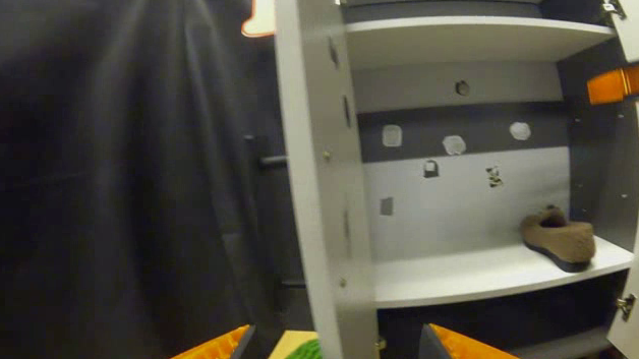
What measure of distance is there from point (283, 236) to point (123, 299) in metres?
0.45

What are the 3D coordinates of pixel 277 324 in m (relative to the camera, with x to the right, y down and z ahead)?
(-0.130, 0.484, 0.866)

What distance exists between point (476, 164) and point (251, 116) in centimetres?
55.6

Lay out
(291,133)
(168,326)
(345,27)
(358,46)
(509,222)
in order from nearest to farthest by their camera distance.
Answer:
(291,133), (345,27), (358,46), (168,326), (509,222)

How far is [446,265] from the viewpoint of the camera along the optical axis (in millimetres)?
541

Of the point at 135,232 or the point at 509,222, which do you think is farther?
the point at 509,222

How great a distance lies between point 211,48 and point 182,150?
0.33 m

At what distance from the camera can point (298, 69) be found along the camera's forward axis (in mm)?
179

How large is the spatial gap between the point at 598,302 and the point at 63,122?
108.0cm

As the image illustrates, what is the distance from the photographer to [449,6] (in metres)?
0.59

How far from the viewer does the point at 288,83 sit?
0.18m

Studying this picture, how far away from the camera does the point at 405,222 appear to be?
697 mm

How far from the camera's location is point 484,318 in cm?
58.0

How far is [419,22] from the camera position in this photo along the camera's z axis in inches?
15.05

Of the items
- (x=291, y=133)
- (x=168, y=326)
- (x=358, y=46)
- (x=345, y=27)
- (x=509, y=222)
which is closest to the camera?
(x=291, y=133)

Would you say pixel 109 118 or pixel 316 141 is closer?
pixel 316 141

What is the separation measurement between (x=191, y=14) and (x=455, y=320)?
3.676ft

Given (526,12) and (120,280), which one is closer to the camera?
(120,280)

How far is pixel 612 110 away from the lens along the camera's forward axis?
1.291 ft

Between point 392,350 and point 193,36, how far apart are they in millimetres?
989

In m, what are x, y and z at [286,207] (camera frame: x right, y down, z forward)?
(-0.085, 0.082, 0.823)

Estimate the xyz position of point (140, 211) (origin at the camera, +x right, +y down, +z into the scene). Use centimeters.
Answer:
(-35.0, 6.7, 56.8)

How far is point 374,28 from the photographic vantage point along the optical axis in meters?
0.40
